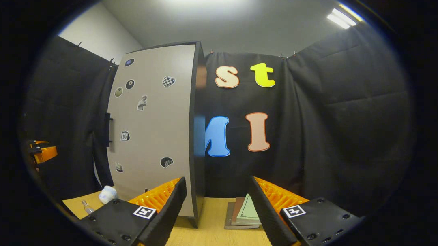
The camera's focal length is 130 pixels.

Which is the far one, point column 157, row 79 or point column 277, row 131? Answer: point column 277, row 131
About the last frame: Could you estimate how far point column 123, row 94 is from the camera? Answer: 39.7 cm
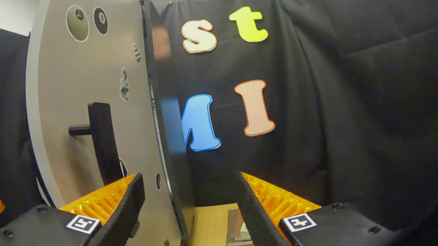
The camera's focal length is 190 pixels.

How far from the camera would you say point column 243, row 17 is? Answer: 83.6 cm
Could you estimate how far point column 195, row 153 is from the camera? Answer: 86.5 cm
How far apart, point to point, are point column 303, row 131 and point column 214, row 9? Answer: 85.9 cm
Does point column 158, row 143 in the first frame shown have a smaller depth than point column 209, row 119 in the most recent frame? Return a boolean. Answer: true
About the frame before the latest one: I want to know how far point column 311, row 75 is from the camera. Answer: 66.4 cm
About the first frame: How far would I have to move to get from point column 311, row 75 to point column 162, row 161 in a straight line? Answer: 102.7 cm
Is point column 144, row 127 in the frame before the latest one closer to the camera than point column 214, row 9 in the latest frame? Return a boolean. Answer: true
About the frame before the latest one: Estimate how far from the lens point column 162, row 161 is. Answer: 41.3 cm
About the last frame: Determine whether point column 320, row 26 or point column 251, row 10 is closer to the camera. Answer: point column 320, row 26
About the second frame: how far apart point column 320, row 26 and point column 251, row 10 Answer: 39.0 cm
